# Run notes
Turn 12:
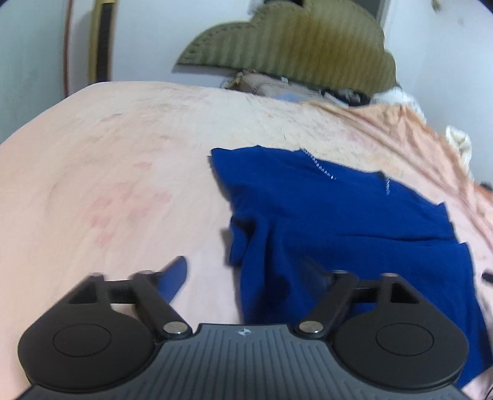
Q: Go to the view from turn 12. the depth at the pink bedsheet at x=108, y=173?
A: about 0.238 meters
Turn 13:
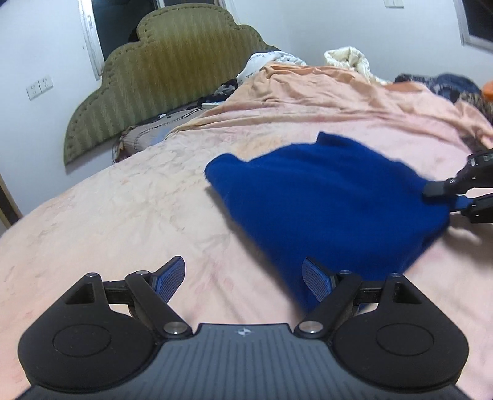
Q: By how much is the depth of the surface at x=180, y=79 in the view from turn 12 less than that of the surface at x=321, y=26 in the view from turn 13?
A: 0.386 meters
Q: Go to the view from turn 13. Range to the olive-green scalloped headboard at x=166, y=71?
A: about 1.222 meters
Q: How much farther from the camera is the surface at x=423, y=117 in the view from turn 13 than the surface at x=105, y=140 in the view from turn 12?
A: 0.120 meters
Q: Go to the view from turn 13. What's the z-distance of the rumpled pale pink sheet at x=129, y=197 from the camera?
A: about 0.398 meters
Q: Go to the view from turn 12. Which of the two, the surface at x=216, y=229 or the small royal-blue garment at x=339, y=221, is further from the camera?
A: the small royal-blue garment at x=339, y=221
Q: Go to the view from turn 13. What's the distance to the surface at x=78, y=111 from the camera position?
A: about 0.959 meters
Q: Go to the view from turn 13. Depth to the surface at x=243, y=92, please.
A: about 0.767 meters
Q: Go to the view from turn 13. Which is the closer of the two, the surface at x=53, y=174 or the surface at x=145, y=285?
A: the surface at x=145, y=285
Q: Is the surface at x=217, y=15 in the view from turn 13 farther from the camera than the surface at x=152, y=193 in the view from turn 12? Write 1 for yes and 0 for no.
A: 1
